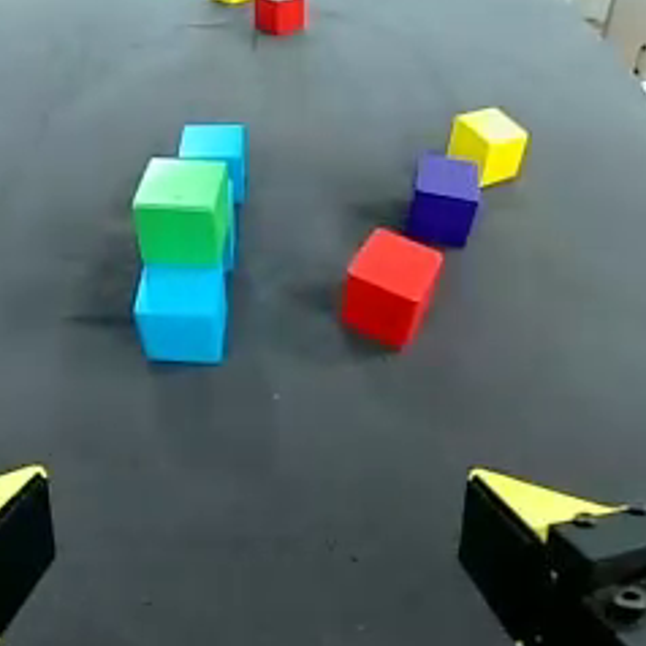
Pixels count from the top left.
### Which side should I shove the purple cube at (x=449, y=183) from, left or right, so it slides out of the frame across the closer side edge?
left

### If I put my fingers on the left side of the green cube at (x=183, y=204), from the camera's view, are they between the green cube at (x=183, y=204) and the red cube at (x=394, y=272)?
no

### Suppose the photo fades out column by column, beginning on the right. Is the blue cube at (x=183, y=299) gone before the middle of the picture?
no

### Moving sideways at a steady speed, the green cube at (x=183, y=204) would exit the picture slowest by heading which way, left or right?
right

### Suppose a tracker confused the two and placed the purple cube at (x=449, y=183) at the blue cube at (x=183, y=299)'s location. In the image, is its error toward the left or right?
left

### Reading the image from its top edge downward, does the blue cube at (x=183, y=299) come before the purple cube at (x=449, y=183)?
no

